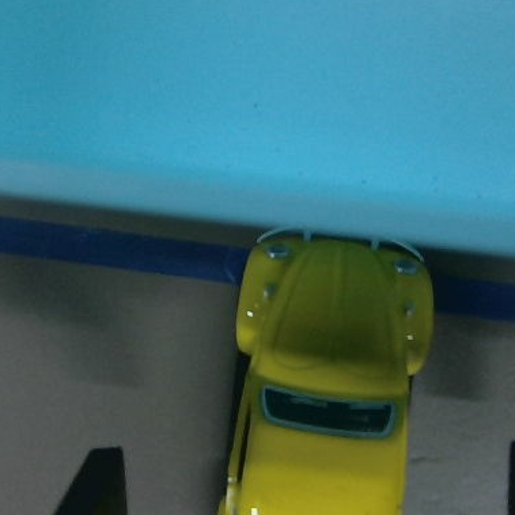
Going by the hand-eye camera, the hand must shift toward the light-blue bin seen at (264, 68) up.
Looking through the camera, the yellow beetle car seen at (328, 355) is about fourteen centimetres away.
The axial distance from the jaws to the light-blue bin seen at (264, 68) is two centimetres.
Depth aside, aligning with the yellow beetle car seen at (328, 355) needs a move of zero centimetres to the right and three centimetres up.
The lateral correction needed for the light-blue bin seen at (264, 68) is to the left.
